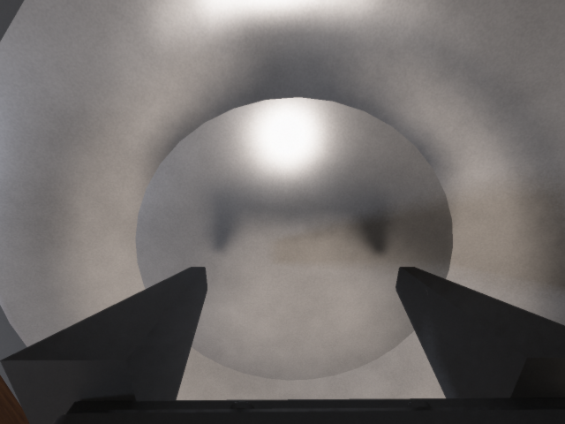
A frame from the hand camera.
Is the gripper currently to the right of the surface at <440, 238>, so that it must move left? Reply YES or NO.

NO

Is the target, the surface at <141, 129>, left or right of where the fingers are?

left

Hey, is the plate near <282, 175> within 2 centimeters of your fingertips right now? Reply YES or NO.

NO

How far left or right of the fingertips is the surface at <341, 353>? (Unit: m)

0.024 meters right

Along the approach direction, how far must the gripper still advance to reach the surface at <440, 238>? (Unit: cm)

about 1.4 centimeters

